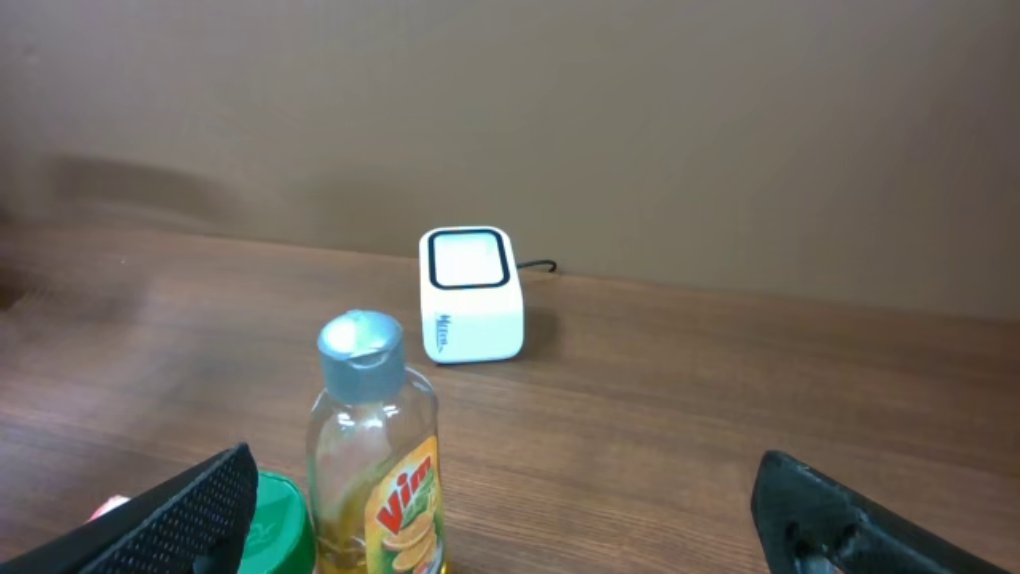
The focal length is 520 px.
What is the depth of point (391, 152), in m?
0.638
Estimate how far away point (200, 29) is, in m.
0.631
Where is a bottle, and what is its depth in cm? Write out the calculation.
Position in the image: (373, 439)
Edge pixels: (309, 447), (436, 440)
Apparent size = sqrt((436 - 309)^2 + (447 - 440)^2) = 127 px
True size ≈ 5.1 cm
Depth = focal length * true size / apparent size = 520 * 5.1 / 127 = 20.9 cm
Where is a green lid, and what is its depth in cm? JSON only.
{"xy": [281, 539], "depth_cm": 20.4}
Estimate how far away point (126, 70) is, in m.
0.682
